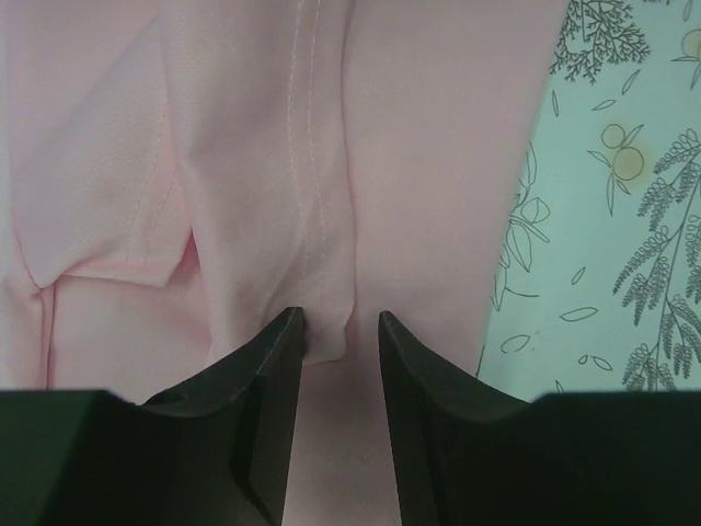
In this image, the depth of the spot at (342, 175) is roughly 14.8 cm.
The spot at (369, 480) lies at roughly 15.6 cm from the camera.
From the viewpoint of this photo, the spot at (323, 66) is 14.4 cm away.
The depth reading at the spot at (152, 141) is 13.7 cm.
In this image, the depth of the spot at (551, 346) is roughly 15.2 cm.
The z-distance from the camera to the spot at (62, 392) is 3.4 cm.
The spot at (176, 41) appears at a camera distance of 12.0 cm.
